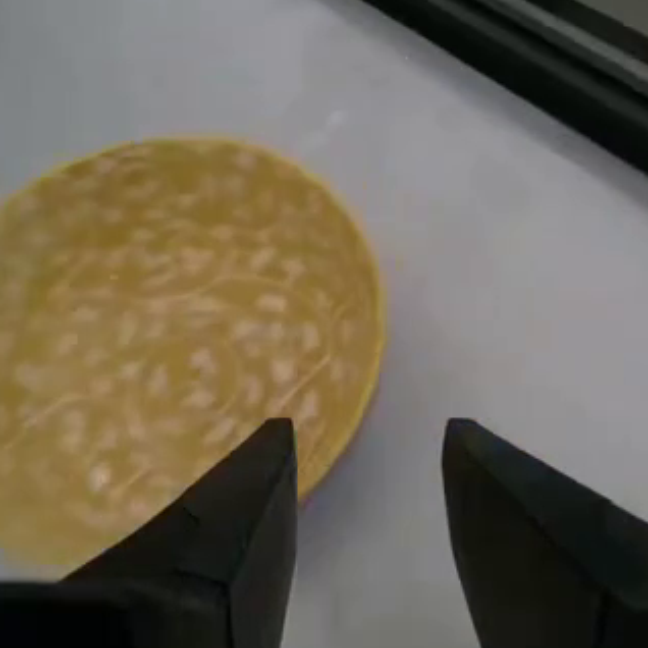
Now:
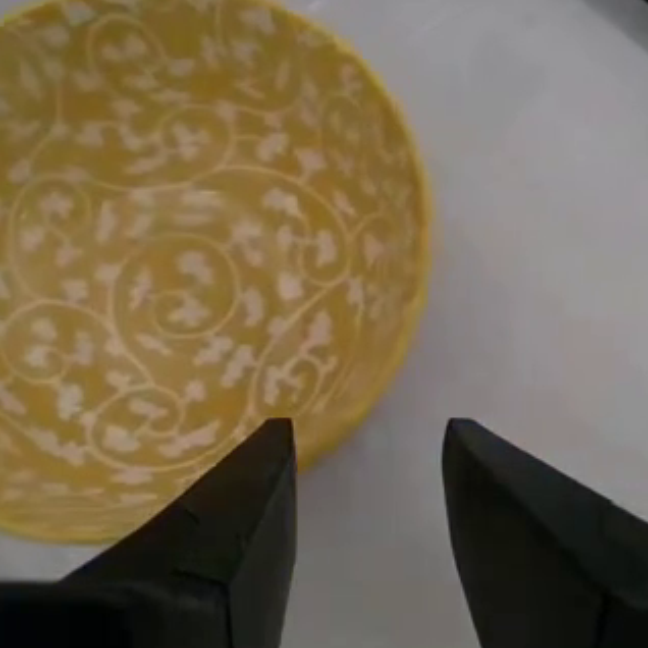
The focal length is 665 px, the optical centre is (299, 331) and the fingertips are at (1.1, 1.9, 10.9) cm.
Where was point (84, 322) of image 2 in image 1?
[110, 412]
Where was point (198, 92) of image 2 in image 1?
[200, 219]
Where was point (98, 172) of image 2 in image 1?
[121, 287]
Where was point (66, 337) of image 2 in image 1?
[94, 425]
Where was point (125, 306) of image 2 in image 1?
[144, 397]
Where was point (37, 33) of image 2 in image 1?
[74, 182]
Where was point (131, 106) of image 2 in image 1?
[147, 234]
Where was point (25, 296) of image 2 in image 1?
[60, 392]
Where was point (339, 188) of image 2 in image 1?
[318, 287]
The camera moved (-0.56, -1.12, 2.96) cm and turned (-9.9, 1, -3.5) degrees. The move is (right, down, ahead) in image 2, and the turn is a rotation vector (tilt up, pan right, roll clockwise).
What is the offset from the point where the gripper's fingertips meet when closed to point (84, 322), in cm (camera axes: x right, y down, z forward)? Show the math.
Same point in image 1: (110, 412)
Lens distortion: small
Corrected for the turn = (110, 412) rotated by (9.9, -1, 3.5) degrees = (97, 285)
Parallax in y = 285 − 322 = -37 px
Pixels from centre = 285 − 331 = -46 px
Depth = (focal length × move down − pixels from centre × move ahead) ÷ parallax = (665 × (-1.12) − (-46) × 2.96) ÷ (-37) = (-744.8 − (-136.16)) ÷ (-37) = -608.64 ÷ (-37) = 16.4 cm
Right of the camera = (x − centre x) × depth ÷ focal length = (84 − 299) × 16.4 ÷ 665 = -5.3 cm
Down from the camera = (y − centre y) × depth ÷ focal length = (322 − 331) × 16.4 ÷ 665 = -0.2 cm
Offset = (right, down, depth) − fingertips = (-5.3, -0.2, 16.4) − (1.1, 1.9, 10.9) = (-6.4, -2.1, 5.5) cm
If I closed now, would that point be between the fingertips? no
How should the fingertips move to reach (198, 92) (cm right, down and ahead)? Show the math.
Same point in image 1: (200, 219)
Lens distortion: small
Corrected for the turn = (200, 219) rotated by (9.9, -1, 3.5) degrees = (194, 89)
Parallax in x = 194 − 198 = -4 px, too small to triangulate
Estimated depth ≈ 16.1 cm
Right of the camera = (x − centre x) × depth ÷ focal length = (198 − 299) × 16.1 ÷ 665 = -2.4 cm
Down from the camera = (y − centre y) × depth ÷ focal length = (92 − 331) × 16.1 ÷ 665 = -5.8 cm
Offset = (right, down, depth) − fingertips = (-2.4, -5.8, 16.1) − (1.1, 1.9, 10.9) = (-3.5, -7.7, 5.2) cm
If I closed now, would that point be between the fingertips? no
